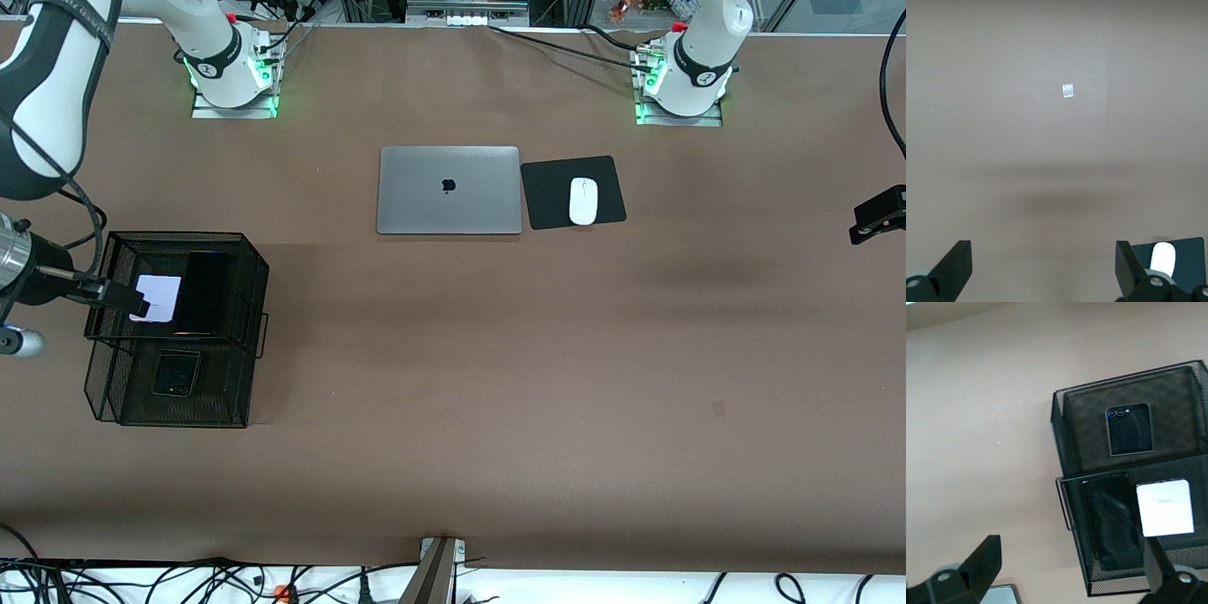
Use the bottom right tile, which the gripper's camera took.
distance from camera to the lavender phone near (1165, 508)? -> Its depth is about 359 millimetres.
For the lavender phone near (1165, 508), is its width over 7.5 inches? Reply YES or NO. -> NO
